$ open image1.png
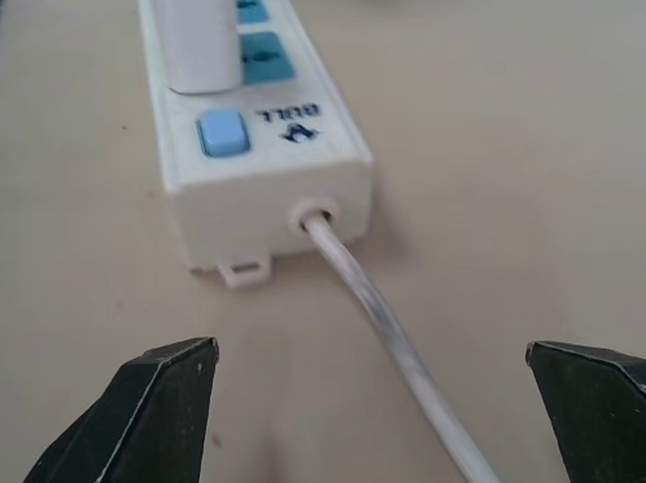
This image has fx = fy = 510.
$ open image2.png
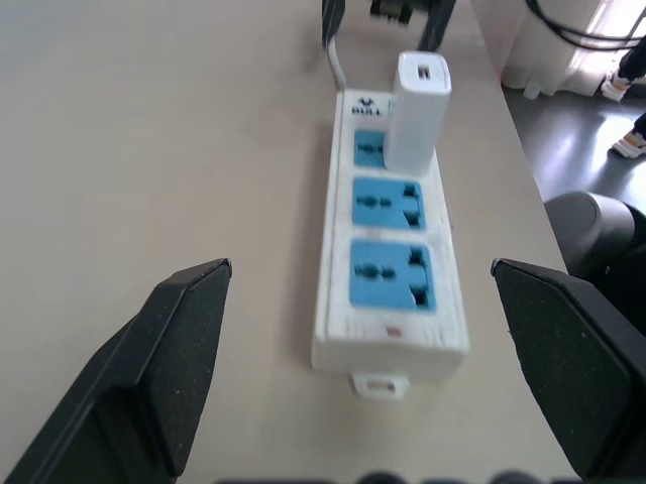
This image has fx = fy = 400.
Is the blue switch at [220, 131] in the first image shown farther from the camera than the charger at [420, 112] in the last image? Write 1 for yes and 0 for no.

0

